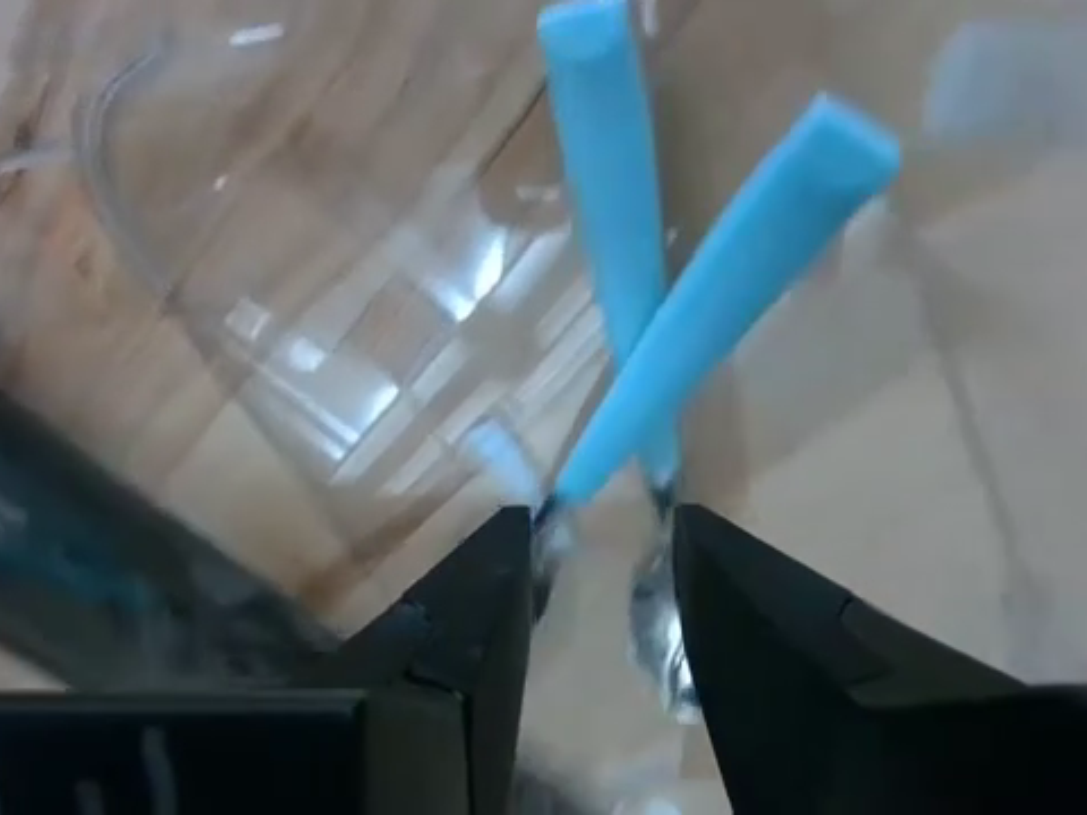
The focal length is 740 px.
the light-blue handle at (832, 166) distance from viewpoint (centimetres): 13
max dimension of the light-blue handle at (832, 166) (centimetres): 9
